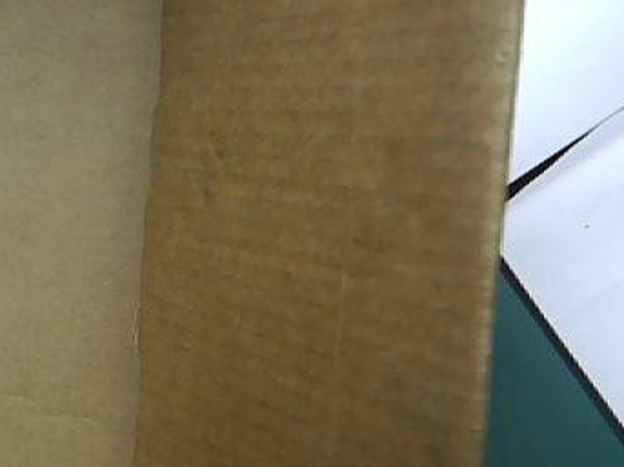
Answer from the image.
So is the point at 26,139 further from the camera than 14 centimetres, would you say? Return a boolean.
True
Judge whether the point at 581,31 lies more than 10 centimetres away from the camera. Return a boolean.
True
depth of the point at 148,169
Maybe 24.2 centimetres.
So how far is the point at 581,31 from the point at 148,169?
Around 12.9 centimetres.
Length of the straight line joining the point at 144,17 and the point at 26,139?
Estimated: 4.6 centimetres.
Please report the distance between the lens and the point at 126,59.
Roughly 24.3 centimetres from the viewpoint.
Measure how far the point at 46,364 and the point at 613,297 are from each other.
16.0 centimetres or so.
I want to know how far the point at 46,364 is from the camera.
Roughly 24.5 centimetres from the viewpoint.
